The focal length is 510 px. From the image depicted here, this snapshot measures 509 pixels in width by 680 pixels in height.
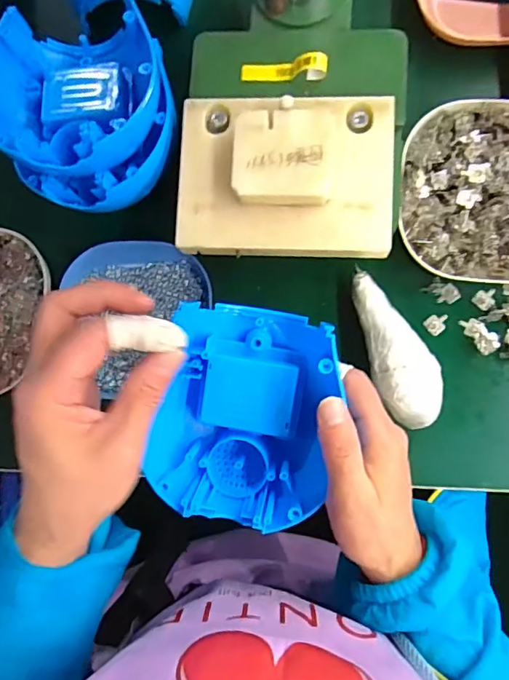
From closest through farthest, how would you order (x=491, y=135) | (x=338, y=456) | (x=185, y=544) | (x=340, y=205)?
(x=338, y=456) → (x=340, y=205) → (x=491, y=135) → (x=185, y=544)

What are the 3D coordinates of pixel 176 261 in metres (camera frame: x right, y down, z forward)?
(-0.066, -0.066, 0.433)

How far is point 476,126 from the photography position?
1.289 ft

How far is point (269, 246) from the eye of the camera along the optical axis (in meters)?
0.357

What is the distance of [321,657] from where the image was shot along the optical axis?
267mm

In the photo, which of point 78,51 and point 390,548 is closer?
point 390,548

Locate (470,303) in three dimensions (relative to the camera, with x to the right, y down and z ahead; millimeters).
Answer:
(174, -29, 411)

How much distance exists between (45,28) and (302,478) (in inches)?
18.75

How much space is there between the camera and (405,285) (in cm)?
41.4

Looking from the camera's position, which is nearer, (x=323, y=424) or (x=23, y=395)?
(x=23, y=395)

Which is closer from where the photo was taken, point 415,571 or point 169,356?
point 169,356

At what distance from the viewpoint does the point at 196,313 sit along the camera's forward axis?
33.3 cm

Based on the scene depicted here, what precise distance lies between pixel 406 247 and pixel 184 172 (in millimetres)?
177

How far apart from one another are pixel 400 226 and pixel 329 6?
18.0cm

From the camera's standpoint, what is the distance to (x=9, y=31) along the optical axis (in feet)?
1.249

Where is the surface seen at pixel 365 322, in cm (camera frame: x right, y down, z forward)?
(8.5, -1.4, 39.4)

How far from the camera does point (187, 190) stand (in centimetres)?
36.2

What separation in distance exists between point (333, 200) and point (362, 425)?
15.4 cm

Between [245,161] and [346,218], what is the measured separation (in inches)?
3.07

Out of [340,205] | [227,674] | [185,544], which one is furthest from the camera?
[185,544]

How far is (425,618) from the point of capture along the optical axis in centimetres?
29.2

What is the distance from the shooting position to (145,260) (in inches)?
17.33
